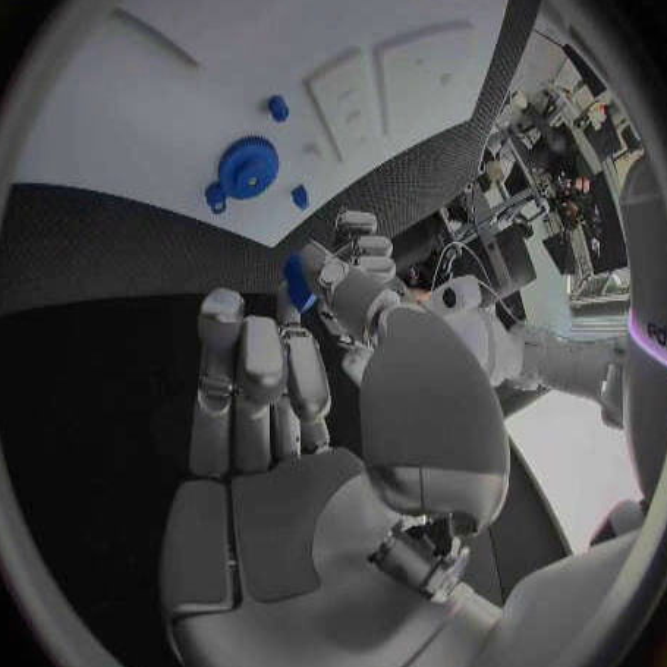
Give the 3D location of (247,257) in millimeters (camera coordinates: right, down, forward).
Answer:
(-153, -108, 320)

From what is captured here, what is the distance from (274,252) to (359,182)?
7.39 inches

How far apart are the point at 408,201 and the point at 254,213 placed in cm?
36.1

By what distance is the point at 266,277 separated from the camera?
438mm

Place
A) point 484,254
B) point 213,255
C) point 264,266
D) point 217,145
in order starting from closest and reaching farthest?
1. point 217,145
2. point 213,255
3. point 264,266
4. point 484,254

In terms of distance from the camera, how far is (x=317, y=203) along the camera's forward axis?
0.282m

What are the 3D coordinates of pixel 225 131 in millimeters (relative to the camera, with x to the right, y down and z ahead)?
(-90, -136, 117)

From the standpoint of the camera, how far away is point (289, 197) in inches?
9.41

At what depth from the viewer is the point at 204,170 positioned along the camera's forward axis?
0.447 ft

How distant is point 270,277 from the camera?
0.450m

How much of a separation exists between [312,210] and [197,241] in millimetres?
178

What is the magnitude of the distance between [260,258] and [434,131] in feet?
1.133

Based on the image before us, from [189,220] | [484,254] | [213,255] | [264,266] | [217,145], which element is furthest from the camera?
[484,254]

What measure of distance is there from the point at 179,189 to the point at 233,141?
0.064 m

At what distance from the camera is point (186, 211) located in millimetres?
160

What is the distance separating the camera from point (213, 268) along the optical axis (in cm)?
28.8

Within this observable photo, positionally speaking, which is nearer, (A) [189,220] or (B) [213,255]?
(A) [189,220]

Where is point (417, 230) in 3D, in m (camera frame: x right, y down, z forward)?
(0.555, -0.548, 1.180)

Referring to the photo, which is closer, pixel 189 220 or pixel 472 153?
pixel 189 220

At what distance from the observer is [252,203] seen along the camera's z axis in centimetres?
21.2

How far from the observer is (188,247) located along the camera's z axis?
21.1 centimetres

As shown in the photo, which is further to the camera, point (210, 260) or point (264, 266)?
point (264, 266)

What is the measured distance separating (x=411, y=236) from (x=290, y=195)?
3.903 ft
